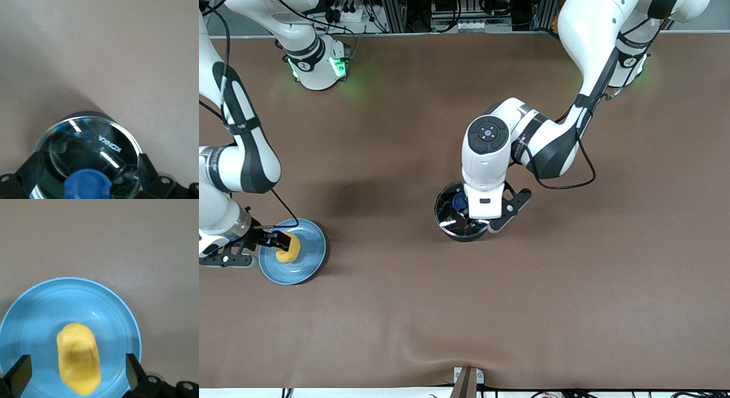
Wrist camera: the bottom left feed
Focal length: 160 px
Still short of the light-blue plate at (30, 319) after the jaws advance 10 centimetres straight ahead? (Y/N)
N

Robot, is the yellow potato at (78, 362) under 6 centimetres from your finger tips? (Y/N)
Y

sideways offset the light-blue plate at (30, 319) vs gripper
left 2.9 inches

